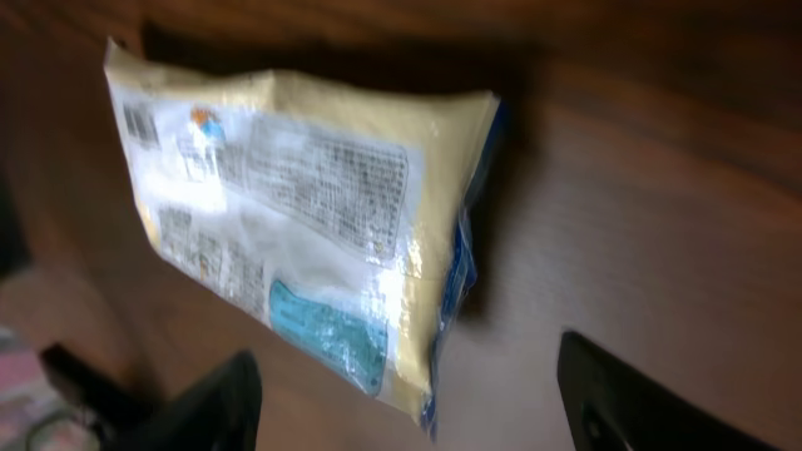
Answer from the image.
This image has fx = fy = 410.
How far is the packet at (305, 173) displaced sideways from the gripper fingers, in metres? Lining my fingers up with the packet at (305, 173) takes a sideways move of 0.038 m to the left.
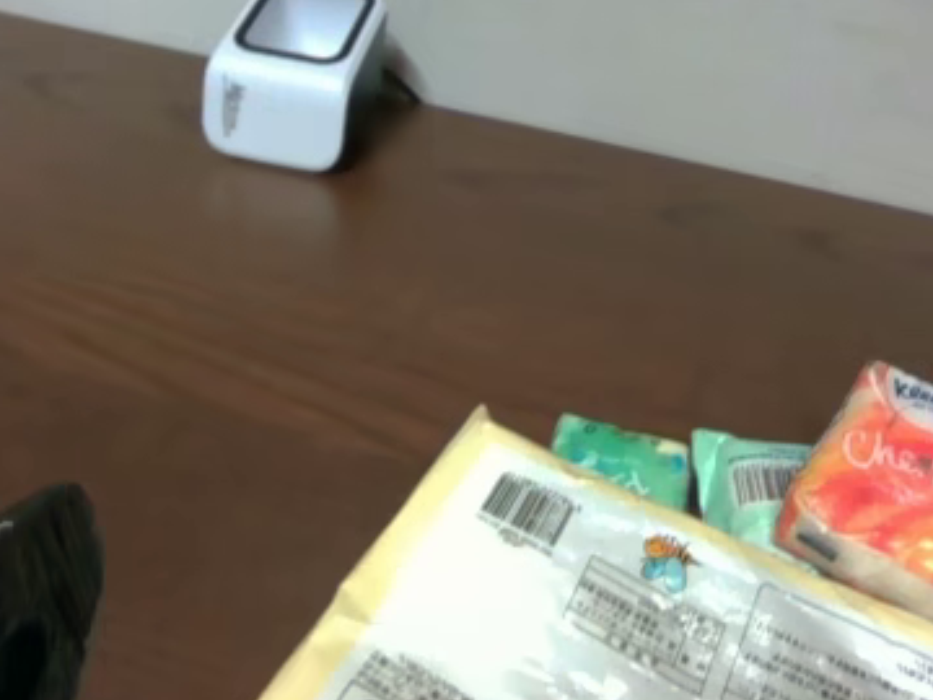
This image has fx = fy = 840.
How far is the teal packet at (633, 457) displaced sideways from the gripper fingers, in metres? Lining my fingers up with the teal packet at (633, 457) takes a sideways move of 0.042 m to the right.
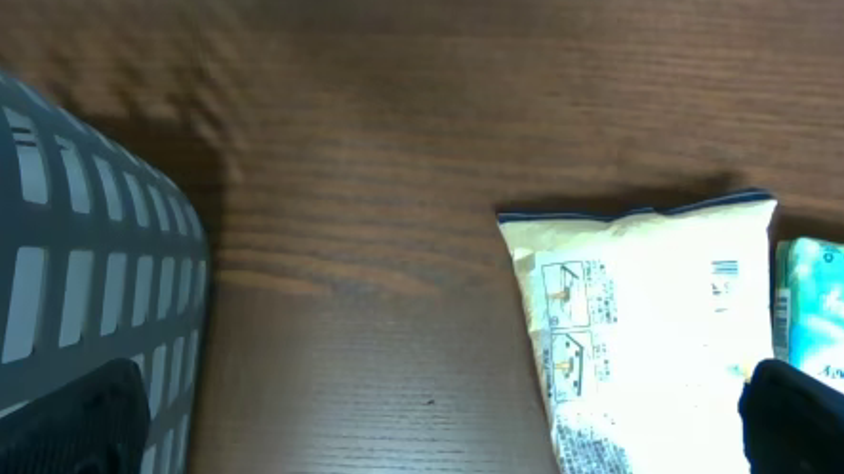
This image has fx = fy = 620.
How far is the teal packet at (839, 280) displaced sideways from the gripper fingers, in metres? Lining my fingers up with the teal packet at (839, 280) takes a sideways move of 0.194 m to the right.
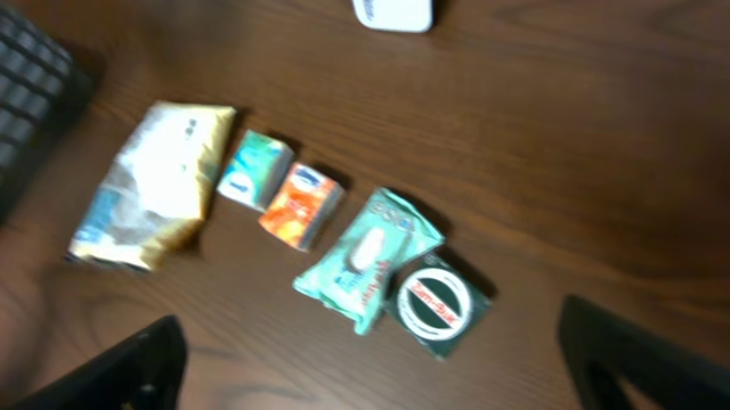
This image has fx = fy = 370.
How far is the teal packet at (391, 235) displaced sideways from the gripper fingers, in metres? Lining my fingers up with the teal packet at (391, 235) takes a sideways move of 0.024 m to the right.
